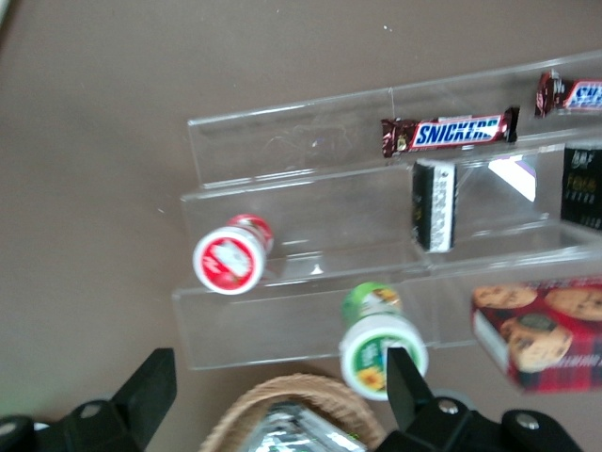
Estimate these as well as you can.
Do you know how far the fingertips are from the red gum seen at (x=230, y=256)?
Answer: 150mm
